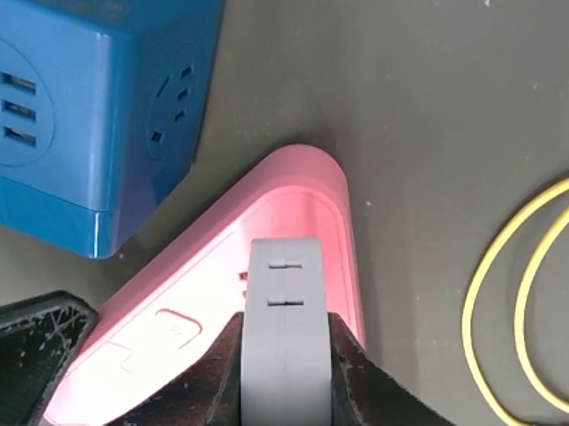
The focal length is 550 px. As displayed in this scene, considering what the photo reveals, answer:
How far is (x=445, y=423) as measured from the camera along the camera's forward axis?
74mm

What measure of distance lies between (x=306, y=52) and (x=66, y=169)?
0.243 ft

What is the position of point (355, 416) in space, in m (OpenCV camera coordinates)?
(0.010, 0.030, 0.078)

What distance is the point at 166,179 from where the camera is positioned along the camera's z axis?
16.2 centimetres

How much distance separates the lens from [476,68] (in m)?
0.150

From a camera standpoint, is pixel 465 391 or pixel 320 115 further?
pixel 465 391

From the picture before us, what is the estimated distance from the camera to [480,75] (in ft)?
0.495

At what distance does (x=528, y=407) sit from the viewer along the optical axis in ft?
0.664

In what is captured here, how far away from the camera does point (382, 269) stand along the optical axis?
189 mm

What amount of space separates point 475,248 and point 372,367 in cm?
9.0

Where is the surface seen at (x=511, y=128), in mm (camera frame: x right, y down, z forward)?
(65, -24, 155)

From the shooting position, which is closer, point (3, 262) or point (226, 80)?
point (226, 80)

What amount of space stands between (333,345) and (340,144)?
7.5cm

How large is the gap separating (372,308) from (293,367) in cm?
10.7

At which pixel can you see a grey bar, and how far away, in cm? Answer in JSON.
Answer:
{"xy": [283, 398], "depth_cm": 9.2}

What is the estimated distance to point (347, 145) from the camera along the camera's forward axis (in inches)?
6.72

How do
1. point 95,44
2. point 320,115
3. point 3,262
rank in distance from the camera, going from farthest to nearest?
point 3,262 → point 320,115 → point 95,44

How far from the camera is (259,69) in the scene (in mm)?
166
